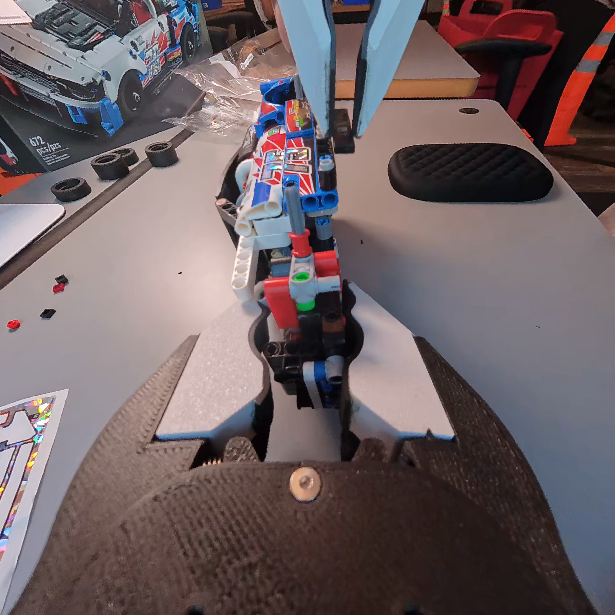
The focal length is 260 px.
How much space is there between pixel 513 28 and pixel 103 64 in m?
1.07

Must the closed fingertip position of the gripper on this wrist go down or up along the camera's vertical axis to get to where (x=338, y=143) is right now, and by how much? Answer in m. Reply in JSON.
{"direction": "up", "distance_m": 0.049}

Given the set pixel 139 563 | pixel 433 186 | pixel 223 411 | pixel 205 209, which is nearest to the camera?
pixel 139 563

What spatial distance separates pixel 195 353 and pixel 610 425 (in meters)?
0.23

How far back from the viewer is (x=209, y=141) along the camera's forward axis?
47.0 centimetres

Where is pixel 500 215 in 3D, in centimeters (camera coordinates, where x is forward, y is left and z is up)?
(28.6, -21.4, 10.2)

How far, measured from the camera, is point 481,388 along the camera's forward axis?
16.9 centimetres

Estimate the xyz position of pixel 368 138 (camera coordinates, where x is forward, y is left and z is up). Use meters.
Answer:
(0.440, -0.105, 0.287)

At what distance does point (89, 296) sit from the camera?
23.9cm

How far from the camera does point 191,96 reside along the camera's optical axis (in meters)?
0.53

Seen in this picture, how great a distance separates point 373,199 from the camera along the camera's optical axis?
321mm

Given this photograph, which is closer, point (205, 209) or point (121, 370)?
point (121, 370)

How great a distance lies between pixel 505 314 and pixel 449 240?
95 mm

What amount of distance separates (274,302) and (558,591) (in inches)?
3.41

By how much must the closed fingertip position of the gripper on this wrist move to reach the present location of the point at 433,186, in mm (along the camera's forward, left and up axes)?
(149, -147, 127)

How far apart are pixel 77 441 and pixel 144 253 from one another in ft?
0.60

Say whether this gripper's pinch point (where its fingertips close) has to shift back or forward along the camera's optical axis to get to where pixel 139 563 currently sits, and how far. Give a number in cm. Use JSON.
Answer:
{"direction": "back", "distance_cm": 11.2}

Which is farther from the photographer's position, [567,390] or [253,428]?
[567,390]

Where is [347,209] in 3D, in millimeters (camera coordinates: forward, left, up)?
(310, -48, 118)

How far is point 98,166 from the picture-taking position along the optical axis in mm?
374

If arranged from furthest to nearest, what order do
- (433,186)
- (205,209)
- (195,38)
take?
(195,38), (205,209), (433,186)

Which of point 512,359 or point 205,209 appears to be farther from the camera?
point 205,209

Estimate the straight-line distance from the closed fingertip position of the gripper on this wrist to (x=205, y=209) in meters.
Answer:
0.24

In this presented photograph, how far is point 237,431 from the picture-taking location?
67mm

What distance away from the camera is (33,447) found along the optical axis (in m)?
0.16

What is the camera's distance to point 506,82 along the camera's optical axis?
0.77 meters

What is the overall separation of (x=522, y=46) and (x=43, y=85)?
1.09 m
